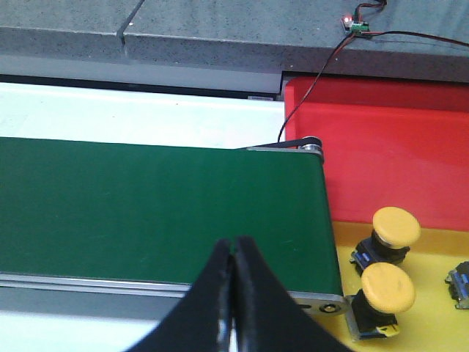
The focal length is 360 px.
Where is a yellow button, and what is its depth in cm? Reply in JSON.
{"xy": [388, 287], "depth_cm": 26.3}
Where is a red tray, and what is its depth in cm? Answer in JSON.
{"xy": [394, 136], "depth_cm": 48.8}
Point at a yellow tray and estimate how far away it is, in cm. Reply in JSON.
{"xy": [434, 325], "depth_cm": 31.7}
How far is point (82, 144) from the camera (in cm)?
37.1
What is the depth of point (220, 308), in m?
0.075
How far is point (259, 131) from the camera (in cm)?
49.7
